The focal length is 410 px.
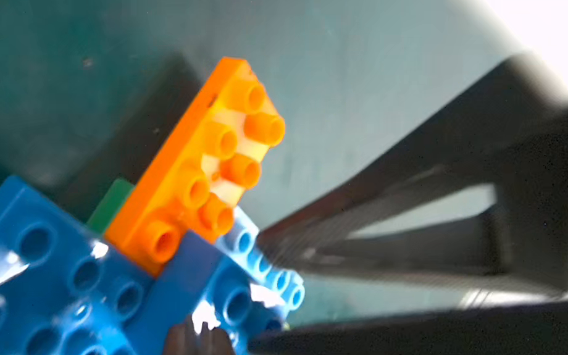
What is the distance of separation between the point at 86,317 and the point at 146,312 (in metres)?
0.016

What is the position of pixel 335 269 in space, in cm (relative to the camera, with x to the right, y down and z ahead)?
(1.5, 2.8, 15.0)

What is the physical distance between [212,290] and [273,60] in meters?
0.090

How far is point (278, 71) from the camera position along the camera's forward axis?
0.168 meters

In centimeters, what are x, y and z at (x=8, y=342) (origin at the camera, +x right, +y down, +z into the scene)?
(-5.9, 3.3, 8.3)

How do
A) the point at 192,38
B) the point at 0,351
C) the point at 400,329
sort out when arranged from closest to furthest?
the point at 0,351
the point at 400,329
the point at 192,38

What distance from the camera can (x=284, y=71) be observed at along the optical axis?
17.1 centimetres

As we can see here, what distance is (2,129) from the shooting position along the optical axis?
0.087 m

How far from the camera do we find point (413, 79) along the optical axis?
0.282 m

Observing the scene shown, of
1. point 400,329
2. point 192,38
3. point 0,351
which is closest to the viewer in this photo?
point 0,351

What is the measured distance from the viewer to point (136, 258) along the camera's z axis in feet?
0.350

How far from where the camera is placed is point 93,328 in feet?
0.328

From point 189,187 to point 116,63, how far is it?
3.9 centimetres

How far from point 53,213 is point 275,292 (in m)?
0.090

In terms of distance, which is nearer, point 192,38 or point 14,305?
point 14,305

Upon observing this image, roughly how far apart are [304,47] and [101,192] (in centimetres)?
10.5

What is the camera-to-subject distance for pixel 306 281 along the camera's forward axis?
0.226m

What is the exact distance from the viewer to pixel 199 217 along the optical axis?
0.392 ft

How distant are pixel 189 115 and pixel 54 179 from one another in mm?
41

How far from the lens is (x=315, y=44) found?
0.184 m

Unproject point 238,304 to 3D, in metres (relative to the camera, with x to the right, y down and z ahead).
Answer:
(-0.014, 0.032, 0.118)

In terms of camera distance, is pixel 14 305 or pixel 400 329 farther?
pixel 400 329
